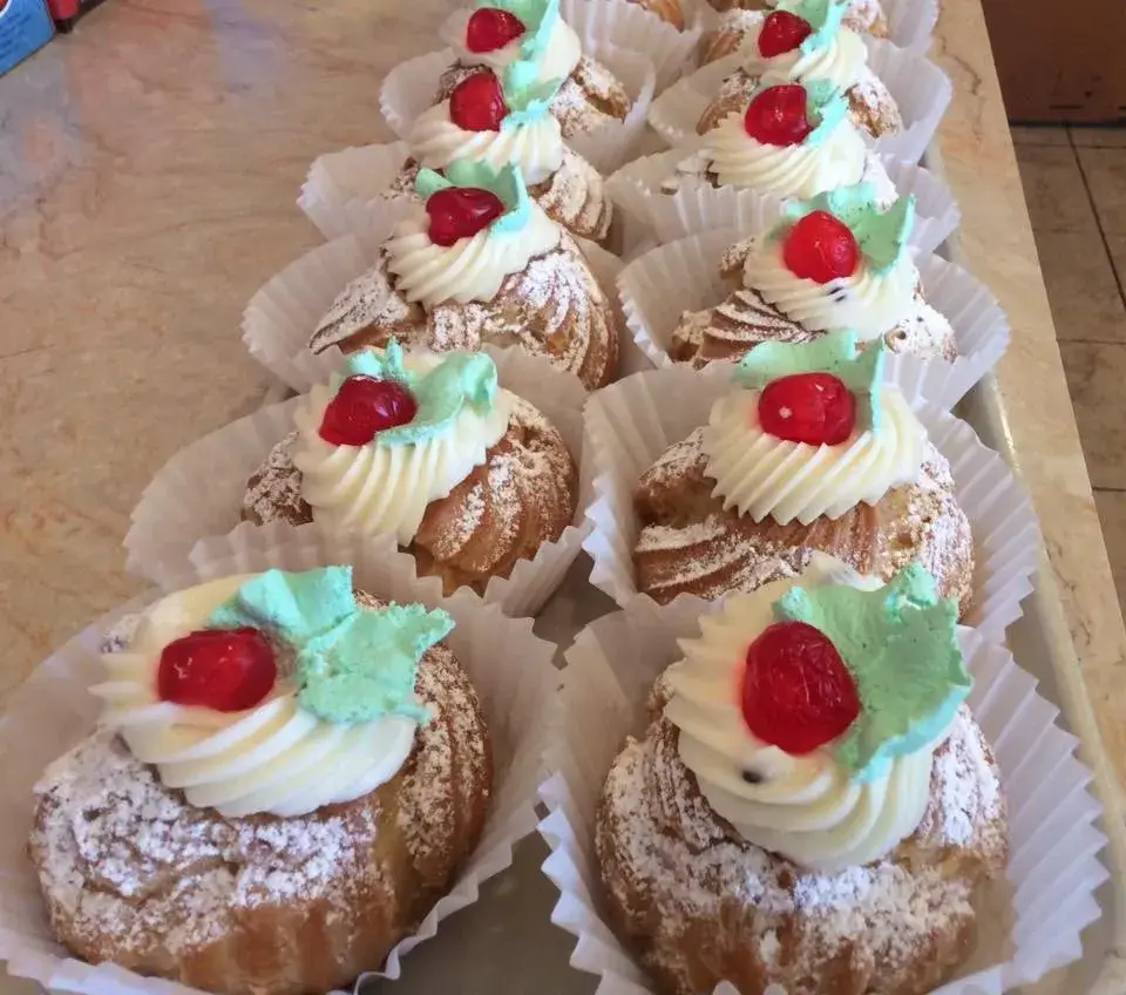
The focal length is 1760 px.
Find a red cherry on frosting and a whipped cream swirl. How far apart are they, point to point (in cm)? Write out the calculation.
Red cherry on frosting: pixel (796, 689), depth ≈ 30.2 cm
Whipped cream swirl: pixel (244, 740), depth ≈ 30.7 cm
Gap across the image ≈ 9.6 cm
Depth gap = 30.7 − 30.2 = 0.5 cm
Total distance = √(gap across the image² + depth gap²) = √(9.6² + 0.5²) = 9.6 cm
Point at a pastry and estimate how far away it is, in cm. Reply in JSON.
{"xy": [800, 482], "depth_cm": 35.5}
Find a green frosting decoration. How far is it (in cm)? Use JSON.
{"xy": [339, 642], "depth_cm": 31.6}
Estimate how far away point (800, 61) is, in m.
0.48
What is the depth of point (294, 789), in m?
0.31
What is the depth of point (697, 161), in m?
0.46
